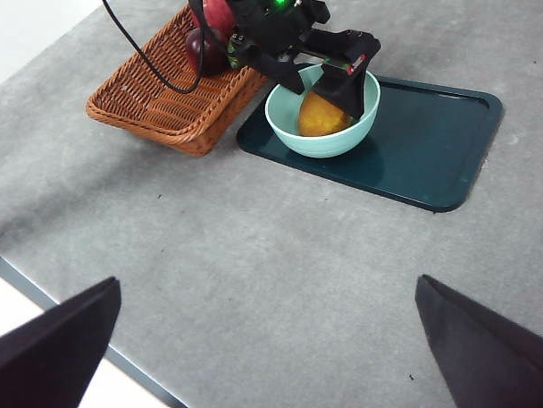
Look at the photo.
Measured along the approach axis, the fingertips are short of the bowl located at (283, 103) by 35.4 centimetres.
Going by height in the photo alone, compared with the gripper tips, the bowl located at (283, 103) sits higher.
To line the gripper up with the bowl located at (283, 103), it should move 1.7 centimetres to the right and 0.2 centimetres up.
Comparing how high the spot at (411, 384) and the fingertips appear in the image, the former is lower.
